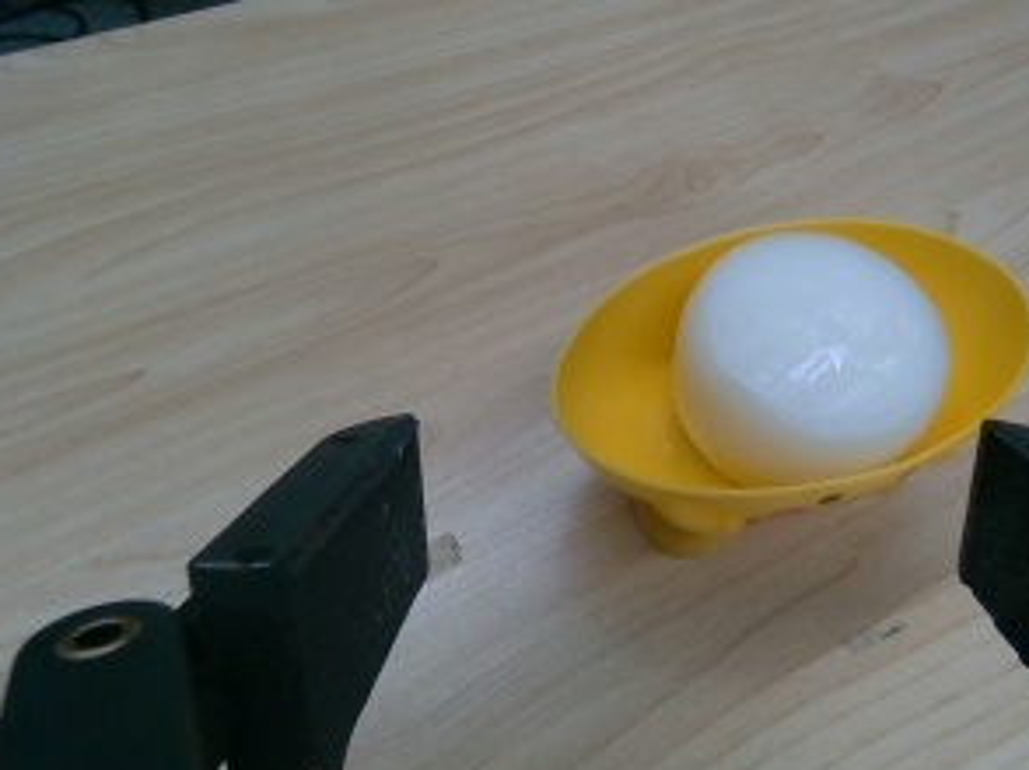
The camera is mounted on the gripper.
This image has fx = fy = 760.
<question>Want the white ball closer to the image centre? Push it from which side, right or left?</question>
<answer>Right.</answer>
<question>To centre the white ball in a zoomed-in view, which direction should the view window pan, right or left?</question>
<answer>Right.</answer>
